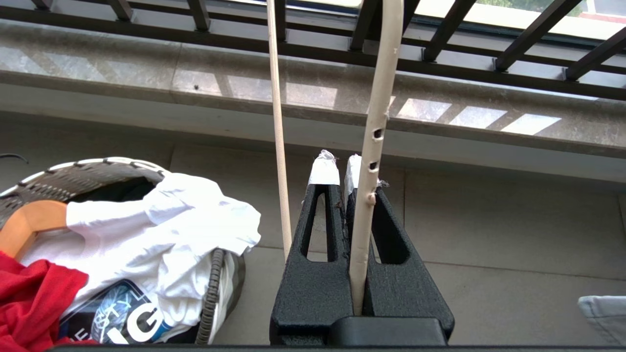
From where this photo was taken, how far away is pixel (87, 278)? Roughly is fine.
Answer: About 39 cm.
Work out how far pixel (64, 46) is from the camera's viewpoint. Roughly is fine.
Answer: About 54 cm.
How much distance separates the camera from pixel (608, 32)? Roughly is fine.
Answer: About 50 cm.
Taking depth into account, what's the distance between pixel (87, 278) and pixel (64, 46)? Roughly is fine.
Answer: About 41 cm.
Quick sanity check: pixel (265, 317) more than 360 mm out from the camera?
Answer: Yes.
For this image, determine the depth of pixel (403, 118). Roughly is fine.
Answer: About 56 cm.
